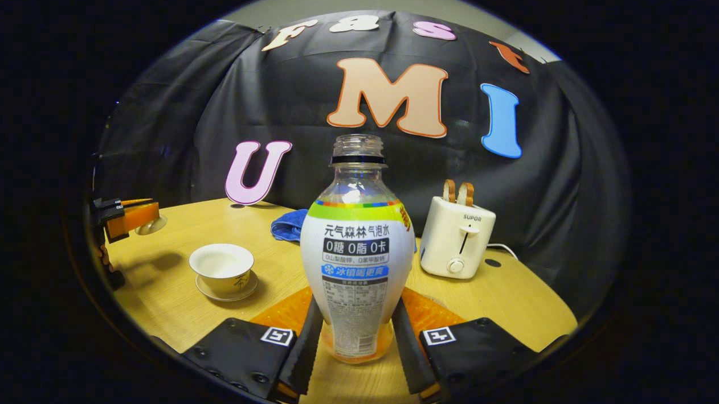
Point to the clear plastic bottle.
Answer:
(357, 264)

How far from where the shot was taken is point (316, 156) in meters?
0.62

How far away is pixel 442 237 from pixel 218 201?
88.8cm

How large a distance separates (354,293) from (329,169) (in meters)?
0.59

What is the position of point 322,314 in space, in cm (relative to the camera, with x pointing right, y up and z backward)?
(-2.3, -8.0, -9.1)

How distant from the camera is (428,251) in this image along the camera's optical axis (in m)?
0.35

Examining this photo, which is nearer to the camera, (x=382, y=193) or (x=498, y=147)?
(x=382, y=193)

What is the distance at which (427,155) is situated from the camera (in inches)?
20.67

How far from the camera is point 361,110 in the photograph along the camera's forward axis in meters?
0.54

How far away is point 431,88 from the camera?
0.47 m

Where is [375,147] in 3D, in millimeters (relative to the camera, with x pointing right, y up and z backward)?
(8, 30, -86)

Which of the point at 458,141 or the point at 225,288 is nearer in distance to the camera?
the point at 225,288

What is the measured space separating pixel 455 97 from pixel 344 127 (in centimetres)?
40.6

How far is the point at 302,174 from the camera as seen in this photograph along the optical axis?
65.1 centimetres

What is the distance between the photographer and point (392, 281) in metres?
0.07

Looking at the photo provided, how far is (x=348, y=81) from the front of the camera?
520 mm

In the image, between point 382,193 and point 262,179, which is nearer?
point 382,193

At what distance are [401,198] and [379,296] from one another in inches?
20.72
